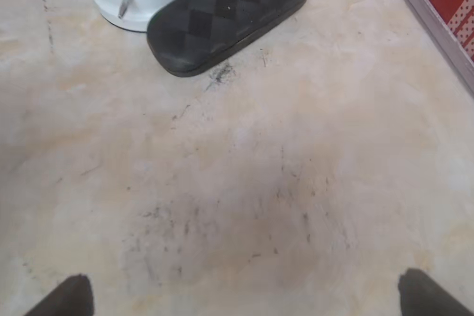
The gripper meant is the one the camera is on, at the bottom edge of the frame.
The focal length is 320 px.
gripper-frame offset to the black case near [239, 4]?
0.4cm to the left, then 4.7cm up, then 22.7cm forward
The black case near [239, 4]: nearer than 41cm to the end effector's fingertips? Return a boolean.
True
